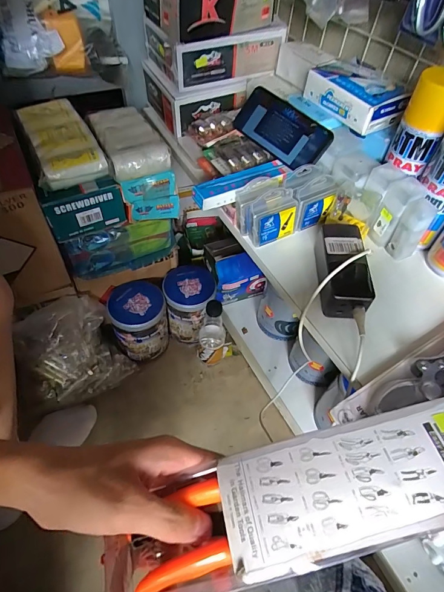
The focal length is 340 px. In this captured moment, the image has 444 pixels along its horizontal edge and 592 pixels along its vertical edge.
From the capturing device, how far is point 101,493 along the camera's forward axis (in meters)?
0.206

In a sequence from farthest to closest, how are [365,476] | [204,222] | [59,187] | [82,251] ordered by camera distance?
[204,222] > [82,251] > [59,187] > [365,476]

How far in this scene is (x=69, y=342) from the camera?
0.644 meters

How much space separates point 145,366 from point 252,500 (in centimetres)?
58.5

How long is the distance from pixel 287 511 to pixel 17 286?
56.2cm

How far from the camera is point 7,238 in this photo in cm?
51.1

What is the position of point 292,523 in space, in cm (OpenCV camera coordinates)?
(4.3, 13.9, 20.7)

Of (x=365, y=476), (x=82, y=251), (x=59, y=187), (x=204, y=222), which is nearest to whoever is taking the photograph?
(x=365, y=476)

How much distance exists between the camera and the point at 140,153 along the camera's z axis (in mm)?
528

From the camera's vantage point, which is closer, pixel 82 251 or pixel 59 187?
pixel 59 187

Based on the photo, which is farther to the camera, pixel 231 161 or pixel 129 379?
pixel 129 379

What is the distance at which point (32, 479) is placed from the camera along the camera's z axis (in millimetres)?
213

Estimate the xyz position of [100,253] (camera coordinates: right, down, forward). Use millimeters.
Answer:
(-224, -79, 625)

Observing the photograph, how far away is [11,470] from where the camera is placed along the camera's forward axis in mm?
216

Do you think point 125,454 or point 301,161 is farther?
point 301,161

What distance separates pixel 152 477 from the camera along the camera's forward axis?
0.748 feet

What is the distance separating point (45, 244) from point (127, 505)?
470 mm

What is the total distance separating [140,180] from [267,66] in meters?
0.355

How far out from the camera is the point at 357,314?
408mm

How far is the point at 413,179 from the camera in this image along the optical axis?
46.6cm

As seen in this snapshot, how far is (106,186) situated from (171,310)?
0.286 meters

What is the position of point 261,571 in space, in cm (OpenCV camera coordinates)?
(2.3, 16.1, 19.9)

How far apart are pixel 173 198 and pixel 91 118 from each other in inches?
8.85
